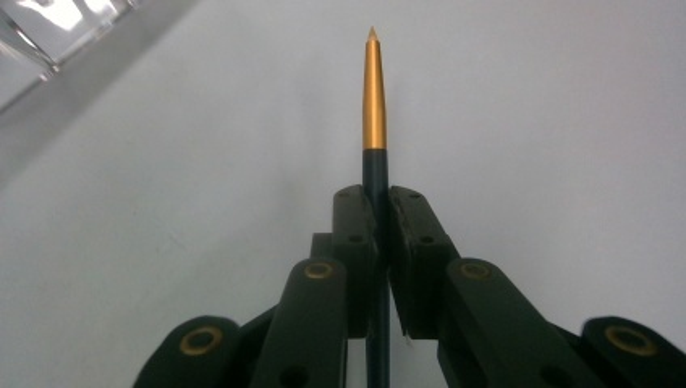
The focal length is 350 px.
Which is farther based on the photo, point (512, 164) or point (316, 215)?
point (512, 164)

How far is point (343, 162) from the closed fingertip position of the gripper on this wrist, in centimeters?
3.8

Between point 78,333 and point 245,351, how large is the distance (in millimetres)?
87

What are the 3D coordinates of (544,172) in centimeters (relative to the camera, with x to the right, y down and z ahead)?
(9.1, -1.0, 15.6)

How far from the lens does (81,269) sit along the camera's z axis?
0.117 m

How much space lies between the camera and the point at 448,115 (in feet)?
0.521

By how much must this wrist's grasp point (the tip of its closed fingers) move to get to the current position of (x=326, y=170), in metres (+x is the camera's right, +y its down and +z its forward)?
(-0.017, -0.016, 0.029)

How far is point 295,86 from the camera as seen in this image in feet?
0.499

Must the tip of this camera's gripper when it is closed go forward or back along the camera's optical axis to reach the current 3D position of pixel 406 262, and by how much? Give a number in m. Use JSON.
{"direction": "back", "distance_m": 0.035}

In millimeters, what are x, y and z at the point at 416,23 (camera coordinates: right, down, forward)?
(37, -85, 174)

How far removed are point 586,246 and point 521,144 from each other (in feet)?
0.168

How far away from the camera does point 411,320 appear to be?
0.077 meters

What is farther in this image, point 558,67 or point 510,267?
point 558,67

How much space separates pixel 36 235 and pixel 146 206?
3.5 centimetres

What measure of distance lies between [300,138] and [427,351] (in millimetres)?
93

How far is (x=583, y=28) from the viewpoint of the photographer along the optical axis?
0.626ft

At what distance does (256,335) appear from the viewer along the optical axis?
0.063 meters

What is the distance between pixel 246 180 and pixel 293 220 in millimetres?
24

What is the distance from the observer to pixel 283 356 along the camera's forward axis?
0.162 feet

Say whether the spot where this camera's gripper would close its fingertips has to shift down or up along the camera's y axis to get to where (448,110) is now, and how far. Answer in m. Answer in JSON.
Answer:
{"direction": "up", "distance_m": 0.044}

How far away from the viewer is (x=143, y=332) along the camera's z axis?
0.113 meters

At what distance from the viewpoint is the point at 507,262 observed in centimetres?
14.0

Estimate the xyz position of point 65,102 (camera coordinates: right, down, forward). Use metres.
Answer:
(-0.107, -0.035, 0.135)

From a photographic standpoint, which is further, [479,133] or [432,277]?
[479,133]

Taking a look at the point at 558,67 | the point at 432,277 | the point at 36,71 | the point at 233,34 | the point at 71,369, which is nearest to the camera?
the point at 432,277

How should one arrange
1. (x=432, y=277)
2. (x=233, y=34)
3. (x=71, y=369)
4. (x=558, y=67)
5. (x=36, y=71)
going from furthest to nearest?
(x=558, y=67) → (x=233, y=34) → (x=36, y=71) → (x=71, y=369) → (x=432, y=277)

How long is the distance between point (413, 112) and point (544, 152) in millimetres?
64
